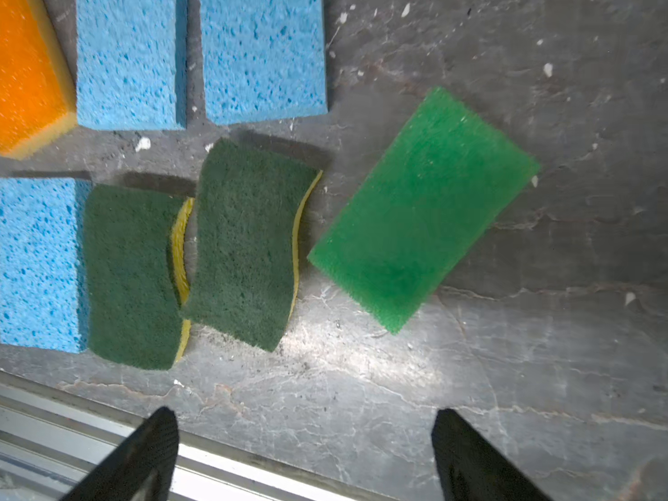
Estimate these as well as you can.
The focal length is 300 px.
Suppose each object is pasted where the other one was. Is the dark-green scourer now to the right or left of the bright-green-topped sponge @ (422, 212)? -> right
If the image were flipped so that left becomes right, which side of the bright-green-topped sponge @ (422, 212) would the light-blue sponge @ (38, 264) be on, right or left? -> right
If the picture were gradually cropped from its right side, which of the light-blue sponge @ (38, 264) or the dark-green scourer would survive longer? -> the light-blue sponge
